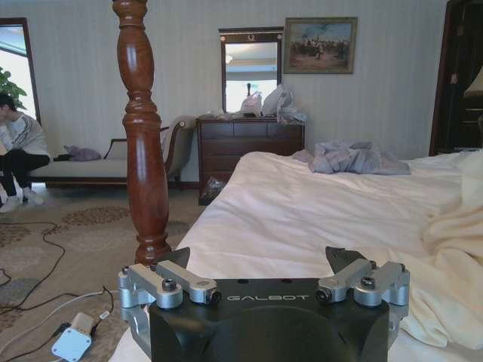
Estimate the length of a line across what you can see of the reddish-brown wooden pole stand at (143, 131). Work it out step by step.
Real span ≈ 7.5 cm
Edges: (126, 133), (158, 130)
Apparent span = √((158 − 126)² + (133 − 130)²) = 32 px
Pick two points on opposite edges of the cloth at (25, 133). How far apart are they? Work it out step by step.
Real span ≈ 33.7 cm
Edges: (23, 149), (28, 116)
Apparent span = √((28 − 23)² + (149 − 116)²) = 33 px
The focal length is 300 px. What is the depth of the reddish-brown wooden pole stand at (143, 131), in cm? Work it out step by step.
Distance from the camera = focal length × real span ÷ apparent span = 300 × 7.5 ÷ 32 = 70.3 cm
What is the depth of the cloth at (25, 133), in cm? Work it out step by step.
Distance from the camera = focal length × real span ÷ apparent span = 300 × 33.7 ÷ 33 = 306.4 cm
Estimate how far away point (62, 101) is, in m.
3.76
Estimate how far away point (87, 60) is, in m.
3.65
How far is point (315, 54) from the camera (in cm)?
347.2
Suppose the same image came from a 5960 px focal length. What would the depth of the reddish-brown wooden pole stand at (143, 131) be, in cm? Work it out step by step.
Distance from the camera = focal length × real span ÷ apparent span = 5960 × 7.5 ÷ 32 = 1396.9 cm
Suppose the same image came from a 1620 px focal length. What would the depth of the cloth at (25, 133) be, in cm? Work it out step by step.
Distance from the camera = focal length × real span ÷ apparent span = 1620 × 33.7 ÷ 33 = 1654.4 cm
